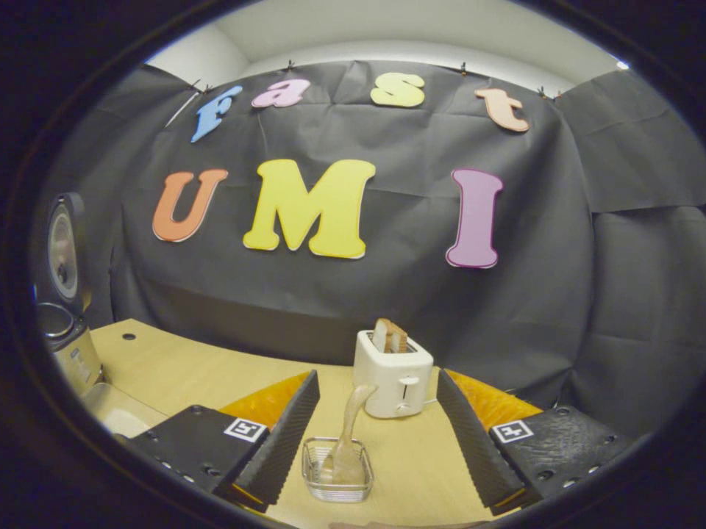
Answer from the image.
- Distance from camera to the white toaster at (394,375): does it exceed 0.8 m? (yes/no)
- No.
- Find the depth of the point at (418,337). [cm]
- 62.0 cm.
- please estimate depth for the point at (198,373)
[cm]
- 45.5 cm.
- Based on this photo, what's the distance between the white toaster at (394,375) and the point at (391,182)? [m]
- 0.550 m.
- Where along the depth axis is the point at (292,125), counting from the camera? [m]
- 0.692 m.
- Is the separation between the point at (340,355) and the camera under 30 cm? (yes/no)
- No.
